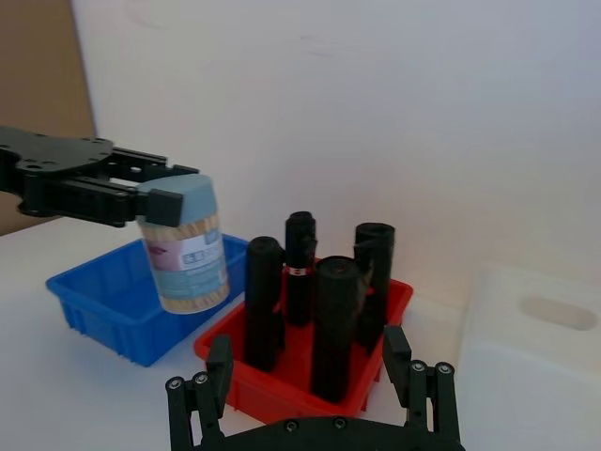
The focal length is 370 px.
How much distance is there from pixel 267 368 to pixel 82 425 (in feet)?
0.646

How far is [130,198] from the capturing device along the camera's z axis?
0.636ft

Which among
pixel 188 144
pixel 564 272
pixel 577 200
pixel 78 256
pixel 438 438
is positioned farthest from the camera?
pixel 188 144

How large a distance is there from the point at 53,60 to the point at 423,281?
0.839 m

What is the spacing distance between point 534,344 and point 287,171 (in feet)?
1.440

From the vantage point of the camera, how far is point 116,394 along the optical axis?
40.8cm

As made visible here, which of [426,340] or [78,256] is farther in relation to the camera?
[78,256]

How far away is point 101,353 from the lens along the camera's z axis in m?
0.456

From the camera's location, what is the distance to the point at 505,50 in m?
0.426

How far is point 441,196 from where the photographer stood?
0.526 metres

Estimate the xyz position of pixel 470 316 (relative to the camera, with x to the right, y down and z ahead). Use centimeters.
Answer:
(22.8, 12.0, 48.8)

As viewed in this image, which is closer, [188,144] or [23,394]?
[23,394]

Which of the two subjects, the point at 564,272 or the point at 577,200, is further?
the point at 564,272

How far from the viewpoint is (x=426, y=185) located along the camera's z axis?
1.741 feet

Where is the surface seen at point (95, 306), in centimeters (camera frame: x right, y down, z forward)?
(-23.9, 9.5, 43.0)

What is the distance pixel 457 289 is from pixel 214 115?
0.513 m

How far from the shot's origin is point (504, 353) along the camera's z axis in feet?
1.537

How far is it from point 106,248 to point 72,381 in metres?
0.337

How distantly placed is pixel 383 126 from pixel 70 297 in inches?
18.46

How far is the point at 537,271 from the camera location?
494 millimetres

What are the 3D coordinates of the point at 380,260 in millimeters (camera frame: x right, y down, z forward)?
(94, 40, 425)

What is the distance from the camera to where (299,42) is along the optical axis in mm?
550

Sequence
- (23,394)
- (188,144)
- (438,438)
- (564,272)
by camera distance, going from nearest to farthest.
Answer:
(438,438) < (23,394) < (564,272) < (188,144)
